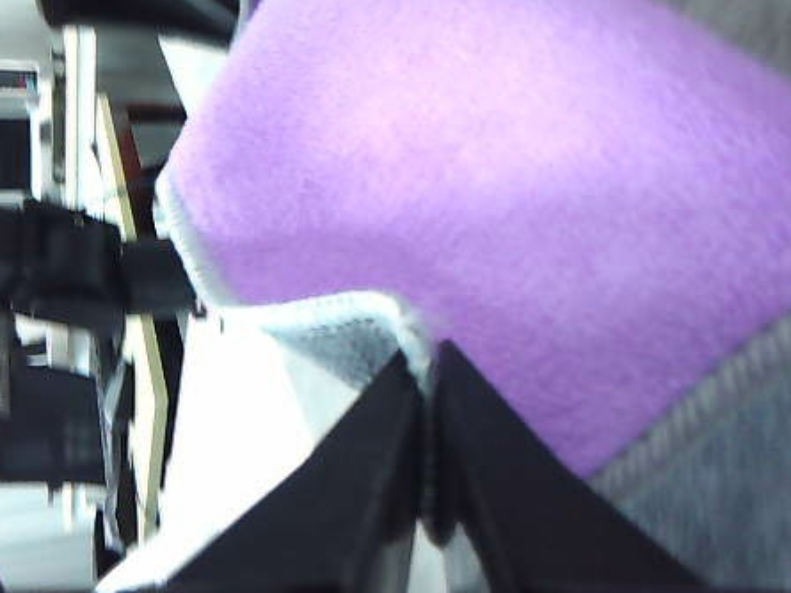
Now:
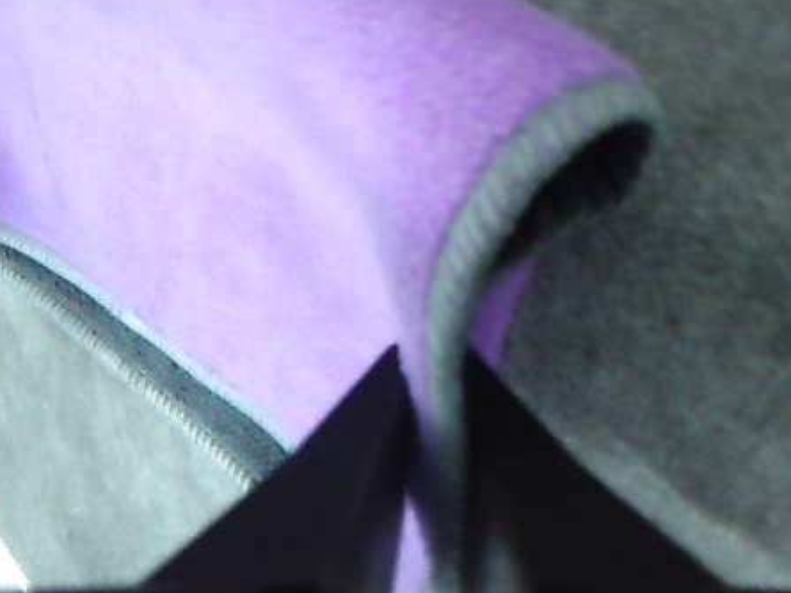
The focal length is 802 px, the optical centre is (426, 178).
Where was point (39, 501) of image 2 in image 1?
hidden
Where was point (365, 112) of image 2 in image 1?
[703, 205]
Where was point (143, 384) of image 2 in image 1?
hidden
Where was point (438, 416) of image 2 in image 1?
moved
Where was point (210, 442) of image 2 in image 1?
hidden
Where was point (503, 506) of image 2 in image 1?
on the gripper
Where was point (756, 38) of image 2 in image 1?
out of view
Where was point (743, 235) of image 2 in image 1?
out of view
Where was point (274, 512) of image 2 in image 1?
on the gripper
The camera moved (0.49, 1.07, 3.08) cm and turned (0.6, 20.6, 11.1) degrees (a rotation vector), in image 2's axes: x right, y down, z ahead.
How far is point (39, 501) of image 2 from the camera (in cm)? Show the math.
Match in image 1: hidden, so can't triangulate
Depth ~ 28.8 cm
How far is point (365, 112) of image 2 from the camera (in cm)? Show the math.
Match in image 1: (703, 205)
Lens distortion: small
Corrected for the turn = (703, 205) rotated by (-0.6, -20.6, -11.1) degrees = (407, 188)
Parallax in y = 188 - 112 = 76 px
Pixels from centre = 188 - 178 = 10 px
Depth = (focal length * move down - pixels from centre * move ahead) / parallax = (802 * 1.07 - 10 * 3.08) / 76 = (858.14 - 30.8) / 76 = 827.34 / 76 = 10.9 cm
